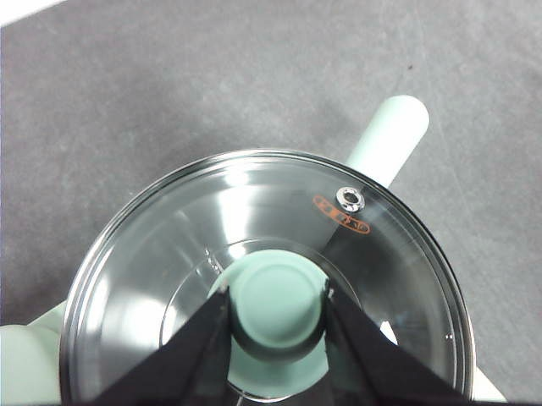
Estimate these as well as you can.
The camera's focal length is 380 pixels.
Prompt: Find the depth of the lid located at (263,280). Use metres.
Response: About 0.115m

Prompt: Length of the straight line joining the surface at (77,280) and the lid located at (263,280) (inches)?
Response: About 3.3in

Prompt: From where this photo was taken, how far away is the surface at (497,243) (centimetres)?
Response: About 32.9cm

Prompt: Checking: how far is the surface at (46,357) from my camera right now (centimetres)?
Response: About 19.9cm

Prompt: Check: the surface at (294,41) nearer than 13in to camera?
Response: No

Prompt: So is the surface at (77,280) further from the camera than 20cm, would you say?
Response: No

